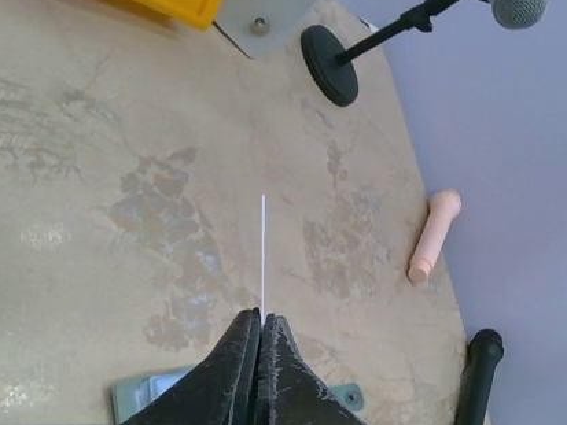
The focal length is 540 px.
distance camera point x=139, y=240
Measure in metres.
The camera is 0.368 metres from point x=139, y=240.
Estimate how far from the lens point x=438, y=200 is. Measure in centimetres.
Somewhere near 84.0 centimetres.
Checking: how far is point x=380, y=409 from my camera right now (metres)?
That's 0.538 metres.
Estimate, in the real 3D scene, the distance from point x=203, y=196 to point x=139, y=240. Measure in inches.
Straight line: 3.3 inches.
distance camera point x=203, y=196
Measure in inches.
The depth is 17.2 inches.
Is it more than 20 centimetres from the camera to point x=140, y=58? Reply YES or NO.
YES
